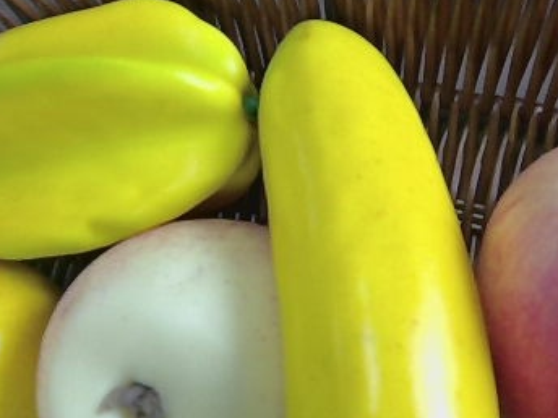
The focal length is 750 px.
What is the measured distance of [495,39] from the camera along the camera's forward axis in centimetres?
20.1

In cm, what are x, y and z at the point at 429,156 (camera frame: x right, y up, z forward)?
(3.4, 1.2, 16.9)

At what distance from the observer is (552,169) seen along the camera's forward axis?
15.4cm

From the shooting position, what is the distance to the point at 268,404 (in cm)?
15.7

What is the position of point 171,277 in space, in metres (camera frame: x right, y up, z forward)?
(-0.024, -0.016, 0.172)

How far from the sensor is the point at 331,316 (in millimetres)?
140

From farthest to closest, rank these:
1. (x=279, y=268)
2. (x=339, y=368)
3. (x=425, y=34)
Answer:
(x=425, y=34), (x=279, y=268), (x=339, y=368)

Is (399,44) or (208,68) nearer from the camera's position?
(208,68)

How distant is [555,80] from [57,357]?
146 mm

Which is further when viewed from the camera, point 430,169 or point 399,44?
point 399,44

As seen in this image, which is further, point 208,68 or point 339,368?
point 208,68

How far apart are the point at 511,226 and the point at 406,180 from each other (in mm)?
23

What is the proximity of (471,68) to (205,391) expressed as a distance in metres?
0.115

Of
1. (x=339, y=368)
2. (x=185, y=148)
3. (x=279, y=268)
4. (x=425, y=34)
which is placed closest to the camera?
(x=339, y=368)

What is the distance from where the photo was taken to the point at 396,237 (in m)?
0.145

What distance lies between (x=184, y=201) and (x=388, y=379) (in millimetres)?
80

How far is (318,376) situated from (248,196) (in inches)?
3.83

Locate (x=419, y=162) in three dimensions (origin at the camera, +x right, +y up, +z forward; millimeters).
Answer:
(30, 10, 161)

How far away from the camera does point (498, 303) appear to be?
145mm

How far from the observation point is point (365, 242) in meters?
0.144

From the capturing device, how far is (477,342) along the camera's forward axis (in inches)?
5.58

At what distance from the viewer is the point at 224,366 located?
16.0 centimetres
